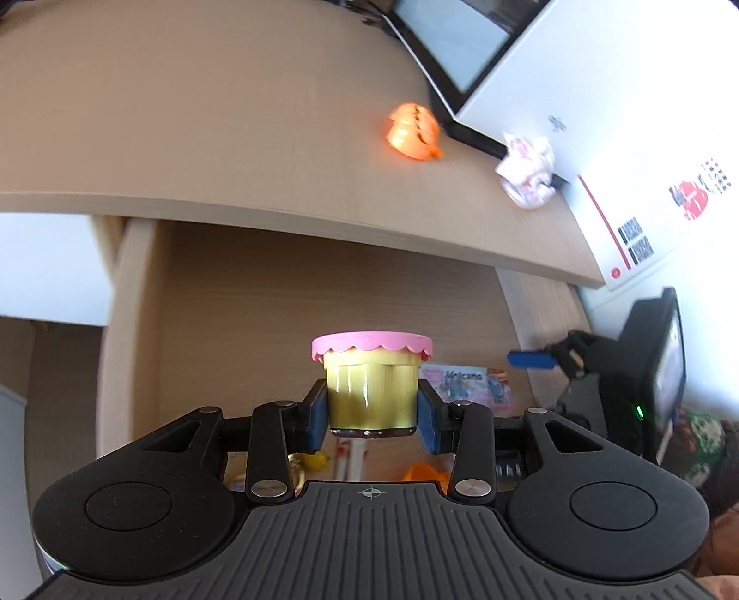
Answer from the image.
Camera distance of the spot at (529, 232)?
Approx. 11.8 in.
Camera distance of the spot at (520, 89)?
Approx. 9.9 in.
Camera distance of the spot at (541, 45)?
Approx. 8.0 in.
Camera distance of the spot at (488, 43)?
Approx. 9.4 in.
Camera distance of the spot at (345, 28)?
Approx. 14.8 in.
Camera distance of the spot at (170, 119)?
Approx. 6.8 in.
